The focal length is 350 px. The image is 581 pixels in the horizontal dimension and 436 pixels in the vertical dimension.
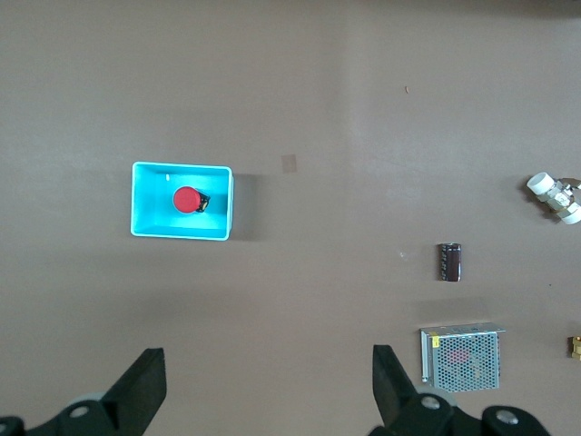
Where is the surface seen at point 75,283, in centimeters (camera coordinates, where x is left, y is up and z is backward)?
(36.6, -10.4, -58.7)

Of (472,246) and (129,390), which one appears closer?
(129,390)

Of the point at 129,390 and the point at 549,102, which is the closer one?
the point at 129,390

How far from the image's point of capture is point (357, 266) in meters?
0.598

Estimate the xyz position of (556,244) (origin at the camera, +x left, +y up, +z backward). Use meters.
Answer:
(-0.454, -0.040, -0.603)

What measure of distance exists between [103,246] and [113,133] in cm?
18.7

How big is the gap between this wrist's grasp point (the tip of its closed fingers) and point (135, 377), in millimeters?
61

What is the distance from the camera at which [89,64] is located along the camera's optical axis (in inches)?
22.20

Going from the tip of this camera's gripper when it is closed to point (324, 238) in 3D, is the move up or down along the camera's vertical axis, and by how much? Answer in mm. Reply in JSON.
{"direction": "up", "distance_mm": 35}

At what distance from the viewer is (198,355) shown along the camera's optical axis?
599 mm

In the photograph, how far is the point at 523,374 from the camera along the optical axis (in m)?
0.616

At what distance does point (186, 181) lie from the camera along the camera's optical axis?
1.902 ft

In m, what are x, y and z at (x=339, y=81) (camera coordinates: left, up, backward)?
(-0.075, 0.231, -0.575)

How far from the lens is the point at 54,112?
568 mm

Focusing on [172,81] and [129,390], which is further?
[172,81]

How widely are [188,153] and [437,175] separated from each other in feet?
1.366

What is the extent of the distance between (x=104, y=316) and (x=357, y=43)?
24.40 inches

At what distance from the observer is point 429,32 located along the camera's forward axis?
57.3 centimetres

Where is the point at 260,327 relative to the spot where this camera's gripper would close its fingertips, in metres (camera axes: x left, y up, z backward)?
(0.046, -0.118, -0.435)

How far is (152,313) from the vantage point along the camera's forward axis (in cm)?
59.3

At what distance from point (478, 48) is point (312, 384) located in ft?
2.074

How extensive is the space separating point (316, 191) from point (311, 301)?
186mm

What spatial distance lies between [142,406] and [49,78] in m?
0.629

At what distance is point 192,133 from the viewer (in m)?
0.576

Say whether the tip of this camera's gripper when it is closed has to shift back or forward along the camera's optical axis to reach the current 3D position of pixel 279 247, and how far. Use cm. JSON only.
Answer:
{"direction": "forward", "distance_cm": 42.8}
